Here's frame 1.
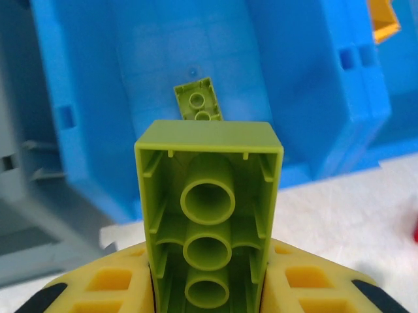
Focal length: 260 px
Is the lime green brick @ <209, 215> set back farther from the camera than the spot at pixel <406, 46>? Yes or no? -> No
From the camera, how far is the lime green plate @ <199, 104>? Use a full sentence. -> The camera sees the lime green plate @ <199, 104> at a depth of 21.2 centimetres.
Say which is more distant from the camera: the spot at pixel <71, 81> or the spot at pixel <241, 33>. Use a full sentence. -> Comparing how far the spot at pixel <71, 81> and the spot at pixel <241, 33> are from the camera, the farther is the spot at pixel <241, 33>.
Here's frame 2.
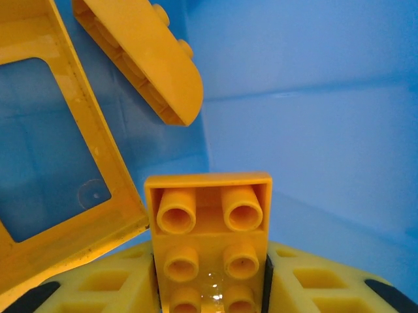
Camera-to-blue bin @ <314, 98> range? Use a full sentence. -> The picture puts the blue bin @ <314, 98> at a depth of 17.9 centimetres.
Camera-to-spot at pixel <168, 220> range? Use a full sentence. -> The distance between the lens and the spot at pixel <168, 220> is 7.0 centimetres.
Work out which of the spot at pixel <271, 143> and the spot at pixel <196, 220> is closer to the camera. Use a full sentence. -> Measured from the camera, the closer of the spot at pixel <271, 143> and the spot at pixel <196, 220> is the spot at pixel <196, 220>.
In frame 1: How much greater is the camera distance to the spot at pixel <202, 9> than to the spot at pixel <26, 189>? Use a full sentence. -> Relative to the spot at pixel <26, 189>, the spot at pixel <202, 9> is further back by 11.8 centimetres.
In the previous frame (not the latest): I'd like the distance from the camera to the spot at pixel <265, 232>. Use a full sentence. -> The z-distance from the camera to the spot at pixel <265, 232> is 6.5 centimetres.
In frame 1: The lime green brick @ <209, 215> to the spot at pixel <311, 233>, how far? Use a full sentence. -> The estimated distance from the spot at pixel <311, 233> to the lime green brick @ <209, 215> is 20.5 centimetres.
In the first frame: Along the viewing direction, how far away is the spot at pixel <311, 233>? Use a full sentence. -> The spot at pixel <311, 233> is at a depth of 23.8 centimetres.
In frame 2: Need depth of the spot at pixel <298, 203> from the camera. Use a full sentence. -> The distance from the camera to the spot at pixel <298, 203> is 18.9 centimetres.
